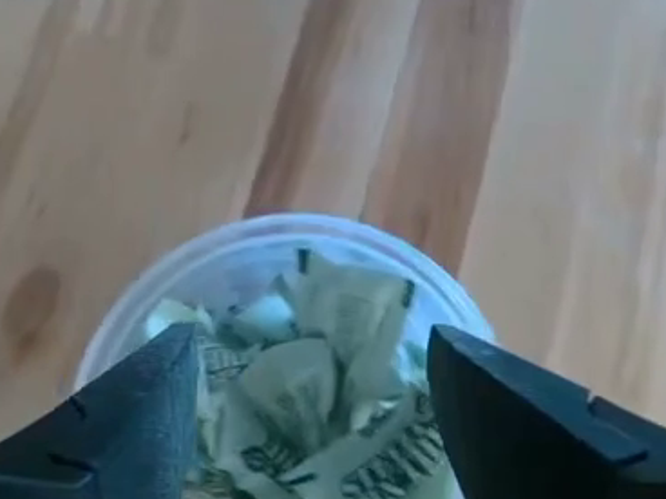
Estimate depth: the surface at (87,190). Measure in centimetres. Maybe 21.3 centimetres.
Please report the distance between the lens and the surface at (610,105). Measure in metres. Depth: 0.263 metres.
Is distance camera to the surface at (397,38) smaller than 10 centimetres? No
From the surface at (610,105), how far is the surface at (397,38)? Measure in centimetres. Somewhere around 9.6 centimetres.
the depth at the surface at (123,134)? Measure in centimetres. 21.9 centimetres.
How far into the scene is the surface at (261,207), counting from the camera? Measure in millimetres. It's about 226 millimetres away.
